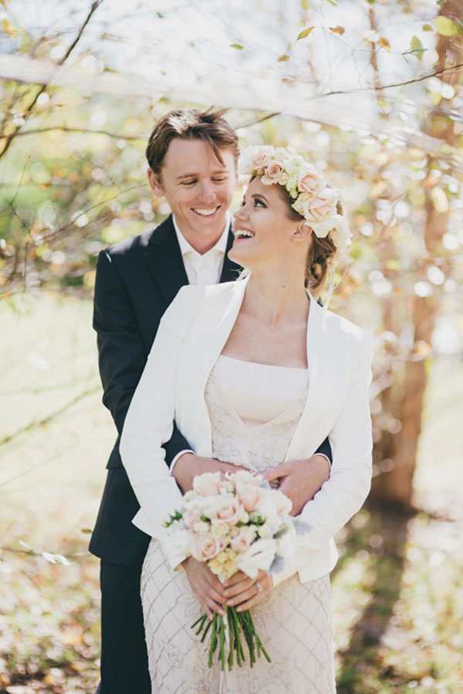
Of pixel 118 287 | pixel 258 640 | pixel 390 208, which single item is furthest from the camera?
pixel 390 208

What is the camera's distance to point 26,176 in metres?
5.65

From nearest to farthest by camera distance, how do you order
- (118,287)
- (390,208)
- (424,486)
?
(118,287), (390,208), (424,486)

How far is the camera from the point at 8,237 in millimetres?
4676

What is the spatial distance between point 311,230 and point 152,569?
50.8 inches

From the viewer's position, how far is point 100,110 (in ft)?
15.4

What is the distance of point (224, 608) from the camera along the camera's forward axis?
205 centimetres

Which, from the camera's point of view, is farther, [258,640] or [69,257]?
[69,257]

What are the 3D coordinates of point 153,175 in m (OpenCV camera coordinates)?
(-0.33, -0.73, 3.00)

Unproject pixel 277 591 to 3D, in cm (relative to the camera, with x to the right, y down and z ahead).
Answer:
(15, 78, 225)

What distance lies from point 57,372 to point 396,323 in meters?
3.52

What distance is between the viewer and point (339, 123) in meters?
3.05

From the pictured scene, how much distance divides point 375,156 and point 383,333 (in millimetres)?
1443

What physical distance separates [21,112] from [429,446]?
5.98 metres

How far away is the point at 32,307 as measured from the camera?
6.46 meters

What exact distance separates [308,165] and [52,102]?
1923mm

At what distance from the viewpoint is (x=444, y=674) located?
161 inches

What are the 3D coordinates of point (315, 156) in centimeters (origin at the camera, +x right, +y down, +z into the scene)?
(60, -136, 506)

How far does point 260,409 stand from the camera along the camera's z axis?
2.33 m

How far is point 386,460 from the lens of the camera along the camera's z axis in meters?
6.27

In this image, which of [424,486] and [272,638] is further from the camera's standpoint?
[424,486]

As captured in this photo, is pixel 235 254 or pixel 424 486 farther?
pixel 424 486

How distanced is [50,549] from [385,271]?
3202mm
